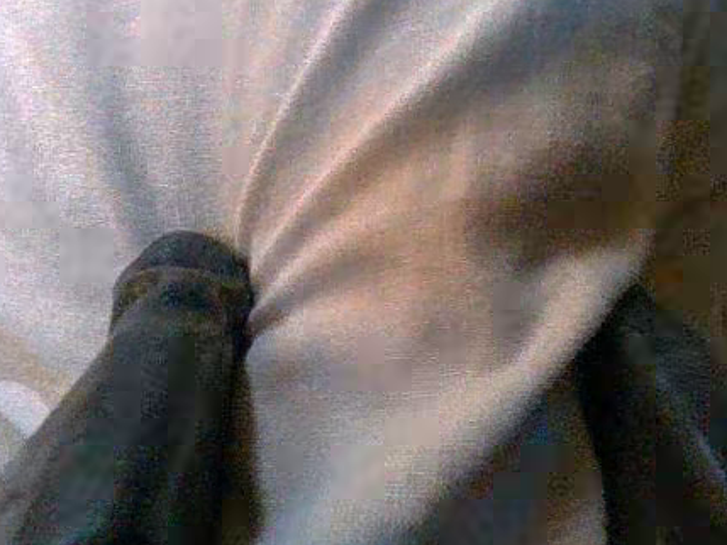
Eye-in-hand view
The range from the camera to the point at (451, 264) is 74 mm.
From the viewpoint of this photo, the point at (478, 198) is 73 mm away.
In camera coordinates, the pillow at pixel (419, 239) has a depth of 75 mm.
